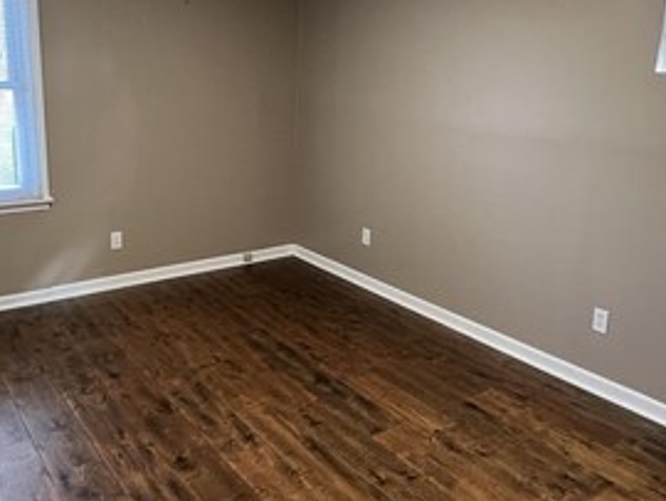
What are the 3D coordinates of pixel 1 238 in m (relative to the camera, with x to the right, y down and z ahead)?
(-1.97, -0.09, 3.68)

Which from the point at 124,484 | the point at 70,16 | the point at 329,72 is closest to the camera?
the point at 124,484

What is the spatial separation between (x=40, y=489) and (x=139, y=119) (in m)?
2.44

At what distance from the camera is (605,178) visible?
2.97 m

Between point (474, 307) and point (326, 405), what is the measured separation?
47.0 inches

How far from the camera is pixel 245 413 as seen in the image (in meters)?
2.84

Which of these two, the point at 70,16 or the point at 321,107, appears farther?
the point at 321,107

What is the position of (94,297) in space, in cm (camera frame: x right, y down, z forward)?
(-154, 29, 405)

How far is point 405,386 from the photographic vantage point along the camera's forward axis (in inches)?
124

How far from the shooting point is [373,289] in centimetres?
436

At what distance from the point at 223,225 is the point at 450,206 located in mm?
1747

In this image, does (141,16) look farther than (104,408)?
Yes

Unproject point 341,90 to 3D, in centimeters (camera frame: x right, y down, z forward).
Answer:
(5, -113, 436)

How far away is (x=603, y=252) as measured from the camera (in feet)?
9.99

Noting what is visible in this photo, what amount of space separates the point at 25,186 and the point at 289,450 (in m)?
2.34

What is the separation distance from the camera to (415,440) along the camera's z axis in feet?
8.90

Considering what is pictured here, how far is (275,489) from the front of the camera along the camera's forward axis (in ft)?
7.78

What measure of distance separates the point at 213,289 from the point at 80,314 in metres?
0.87

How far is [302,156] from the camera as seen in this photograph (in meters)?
4.84

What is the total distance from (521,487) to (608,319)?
1017 mm

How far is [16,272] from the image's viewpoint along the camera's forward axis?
3.80 m

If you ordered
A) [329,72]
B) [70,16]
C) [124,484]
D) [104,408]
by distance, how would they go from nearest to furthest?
[124,484]
[104,408]
[70,16]
[329,72]

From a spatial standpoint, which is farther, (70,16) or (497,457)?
(70,16)
